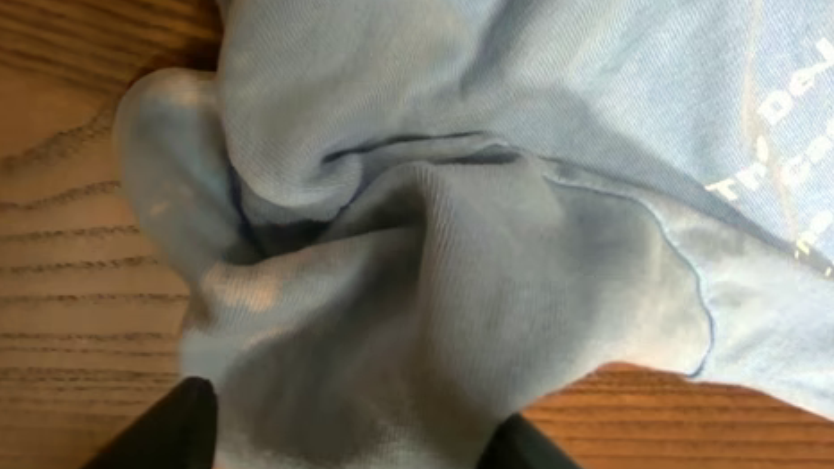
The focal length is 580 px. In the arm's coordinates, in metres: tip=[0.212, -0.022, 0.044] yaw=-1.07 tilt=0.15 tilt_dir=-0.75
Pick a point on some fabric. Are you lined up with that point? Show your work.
Fabric: at (528, 165)
Going straight down, the gripper lands at: (336, 409)
Error right in the image ≈ 0.051 m
Error up in the image ≈ 0.023 m
Image right, in the arm's axes = (cos(yaw), sin(yaw)) = (cos(-1.07), sin(-1.07)) = (0.480, -0.877)
Image up, in the arm's axes = (-sin(yaw), cos(yaw)) = (0.877, 0.480)
Move = error right × image right + error up × image up = 0.051 × (0.480, -0.877) + 0.023 × (0.877, 0.480) = (0.045, -0.034) m
New position = tip + move = (0.212, -0.022) + (0.045, -0.034) = (0.257, -0.056) m
Length of the move = √(0.045² + (-0.034)²) = 0.056 m
Lined up (within 0.02 m)? 0.056 ≥ 0.02, so no
